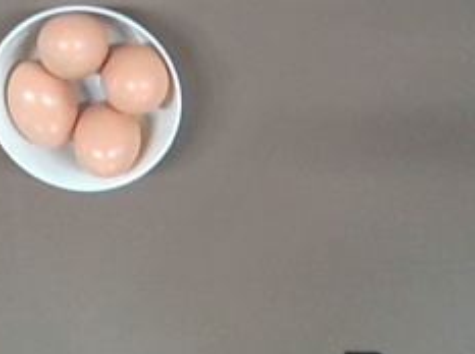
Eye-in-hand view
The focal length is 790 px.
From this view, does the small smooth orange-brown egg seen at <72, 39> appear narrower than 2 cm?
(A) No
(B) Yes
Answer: A
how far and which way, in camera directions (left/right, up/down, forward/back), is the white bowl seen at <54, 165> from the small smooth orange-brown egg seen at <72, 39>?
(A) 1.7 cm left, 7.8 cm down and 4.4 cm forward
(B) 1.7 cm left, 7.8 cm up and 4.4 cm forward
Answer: A
